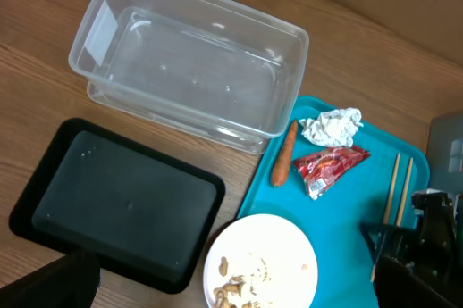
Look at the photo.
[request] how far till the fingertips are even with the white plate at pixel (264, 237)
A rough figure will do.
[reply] 30 centimeters.
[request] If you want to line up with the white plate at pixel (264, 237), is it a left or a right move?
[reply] Right.
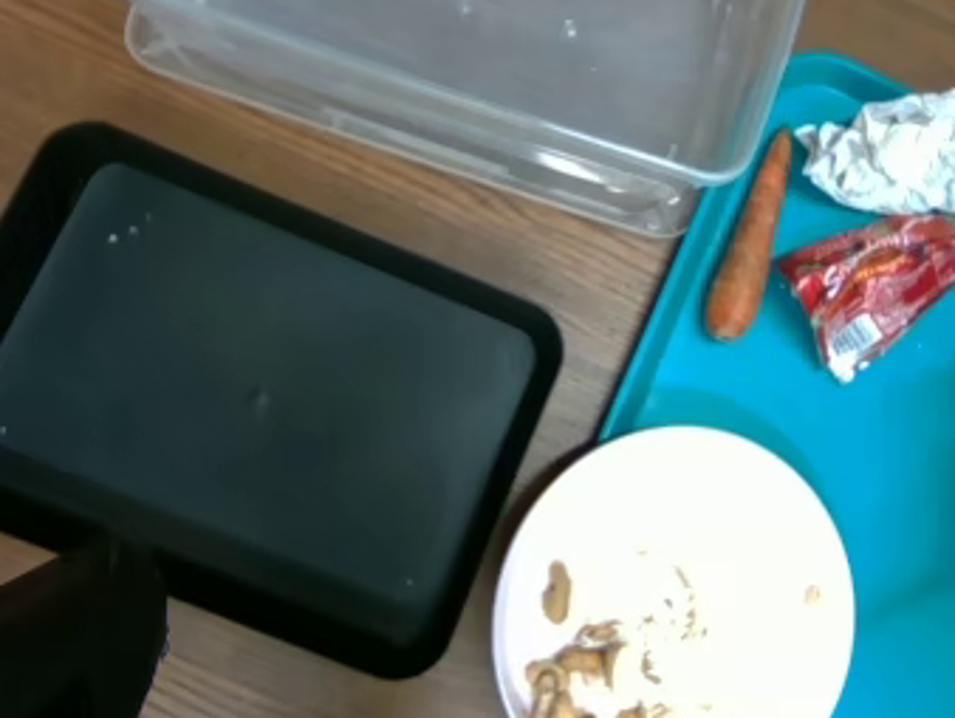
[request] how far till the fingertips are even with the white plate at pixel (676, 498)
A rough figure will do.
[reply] 30 centimeters.
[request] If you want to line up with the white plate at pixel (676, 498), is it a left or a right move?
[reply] Right.
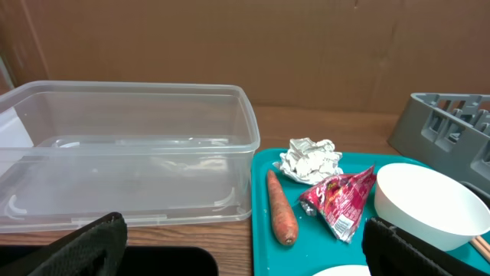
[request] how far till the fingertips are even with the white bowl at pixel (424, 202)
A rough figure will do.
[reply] 16 centimeters.
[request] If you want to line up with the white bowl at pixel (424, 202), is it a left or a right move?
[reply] Right.
